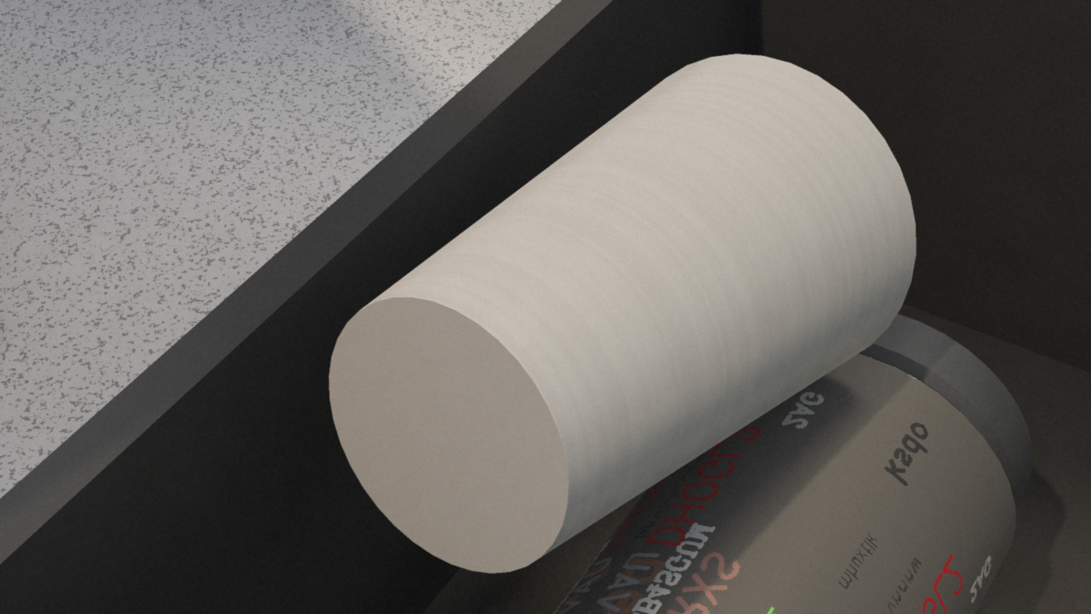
**Question:** Estimate how far from the lens the spot at pixel (772,55) is.
(a) 72.2 cm
(b) 40.9 cm
(c) 23.2 cm
(d) 13.1 cm
**Answer:** (b) 40.9 cm

**Question:** Farther one, the jar at (835,498) or the cup at (625,312)?
(a) the cup
(b) the jar
**Answer:** (b) the jar

**Question:** The spot at pixel (387,501) is how far from the camera?
(a) 44.3 cm
(b) 25.7 cm
**Answer:** (b) 25.7 cm

**Question:** Which is the more faraway one, the spot at pixel (1060,391) or the spot at pixel (808,160)?
(a) the spot at pixel (808,160)
(b) the spot at pixel (1060,391)
**Answer:** (b) the spot at pixel (1060,391)

